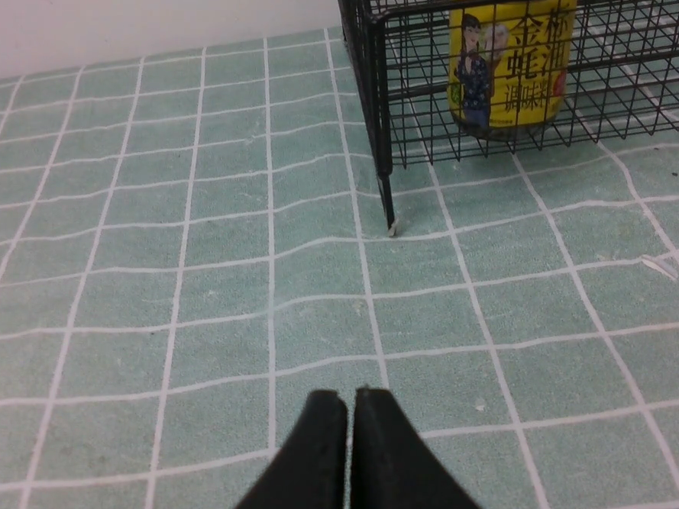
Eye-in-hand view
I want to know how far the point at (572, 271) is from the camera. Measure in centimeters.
about 32.8 cm

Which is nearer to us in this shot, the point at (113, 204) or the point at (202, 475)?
the point at (202, 475)

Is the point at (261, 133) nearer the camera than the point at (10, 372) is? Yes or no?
no

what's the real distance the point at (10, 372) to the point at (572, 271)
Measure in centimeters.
about 26.2 cm

